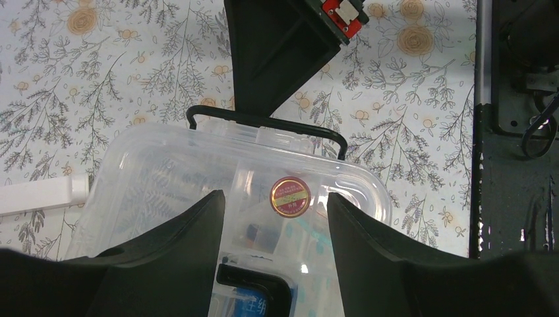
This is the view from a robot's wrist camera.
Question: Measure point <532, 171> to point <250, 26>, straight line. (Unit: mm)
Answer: 296 mm

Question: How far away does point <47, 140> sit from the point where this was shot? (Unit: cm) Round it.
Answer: 32 cm

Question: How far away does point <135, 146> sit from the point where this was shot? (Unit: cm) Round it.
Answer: 17 cm

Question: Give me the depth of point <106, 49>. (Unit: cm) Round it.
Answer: 34 cm

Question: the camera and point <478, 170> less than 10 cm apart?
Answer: nope

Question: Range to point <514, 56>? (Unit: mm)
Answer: 286 mm

